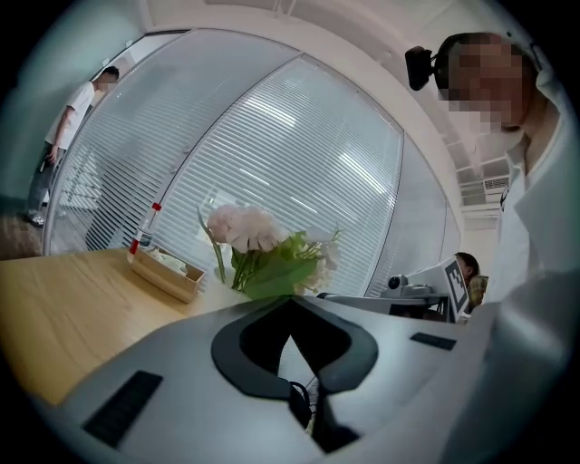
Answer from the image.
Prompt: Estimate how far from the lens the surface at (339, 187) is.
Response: 64.8 cm.

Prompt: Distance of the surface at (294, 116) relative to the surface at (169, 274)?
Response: 87.0 cm.

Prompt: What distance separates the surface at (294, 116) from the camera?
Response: 59.0 cm.

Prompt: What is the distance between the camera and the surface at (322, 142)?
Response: 62.8 cm.

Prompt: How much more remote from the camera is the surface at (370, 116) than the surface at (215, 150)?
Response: 25.3 cm.

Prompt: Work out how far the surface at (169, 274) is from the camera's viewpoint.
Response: 32.6 cm.

